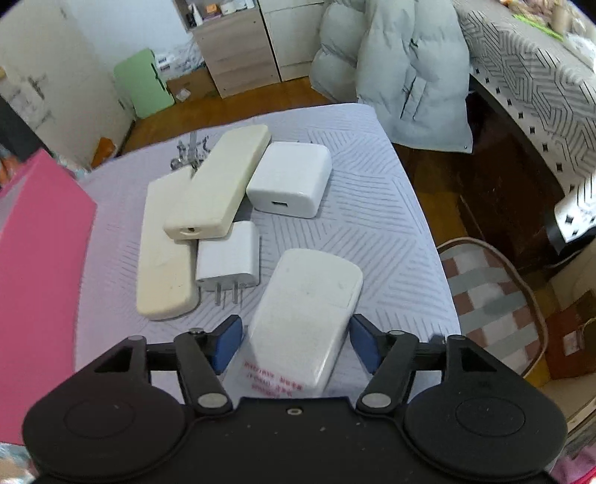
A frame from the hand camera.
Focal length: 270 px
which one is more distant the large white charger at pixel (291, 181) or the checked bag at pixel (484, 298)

checked bag

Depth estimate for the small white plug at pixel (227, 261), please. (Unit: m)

0.176

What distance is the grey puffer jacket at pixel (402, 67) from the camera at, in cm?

47.8

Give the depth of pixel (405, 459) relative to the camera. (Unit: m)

0.039

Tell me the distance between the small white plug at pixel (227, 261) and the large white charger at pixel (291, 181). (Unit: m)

0.070

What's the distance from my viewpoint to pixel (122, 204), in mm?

262

